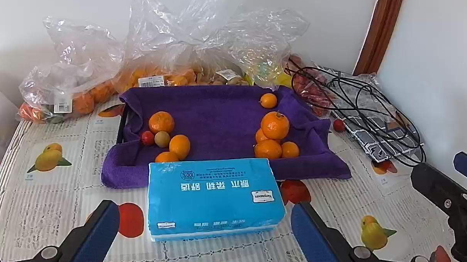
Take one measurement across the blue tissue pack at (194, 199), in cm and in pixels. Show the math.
Real span ≈ 15.1 cm
Edge pixels: (148, 202), (280, 194)
Apparent span = √((280 - 148)² + (202 - 194)²) = 132 px
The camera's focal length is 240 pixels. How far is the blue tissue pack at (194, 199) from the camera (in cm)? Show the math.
Distance from the camera = focal length × real span / apparent span = 240 × 15.1 / 132 = 27.5 cm
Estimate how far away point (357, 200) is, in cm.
32.5
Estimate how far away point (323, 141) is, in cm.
39.8
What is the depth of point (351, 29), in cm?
56.3
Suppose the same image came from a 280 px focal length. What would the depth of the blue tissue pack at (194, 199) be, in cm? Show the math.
Distance from the camera = focal length × real span / apparent span = 280 × 15.1 / 132 = 32.0 cm
